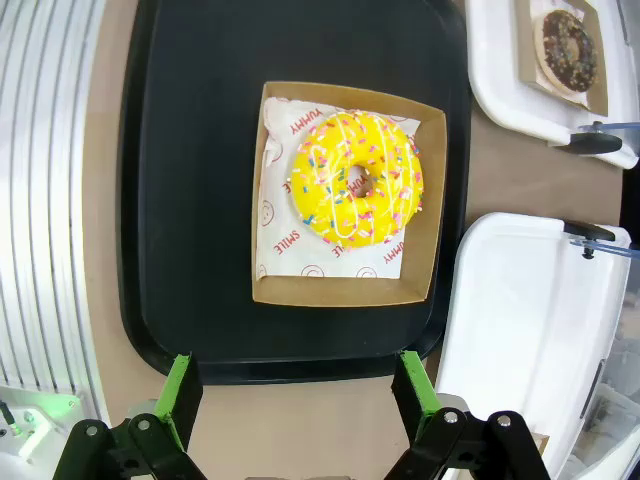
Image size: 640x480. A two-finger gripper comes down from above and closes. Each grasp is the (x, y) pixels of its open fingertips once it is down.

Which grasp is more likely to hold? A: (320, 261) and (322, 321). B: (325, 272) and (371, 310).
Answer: A

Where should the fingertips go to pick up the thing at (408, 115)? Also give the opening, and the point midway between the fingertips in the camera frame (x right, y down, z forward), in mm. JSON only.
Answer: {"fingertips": [[329, 311], [335, 270]], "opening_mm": 33, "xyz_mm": [9, 33, 272]}

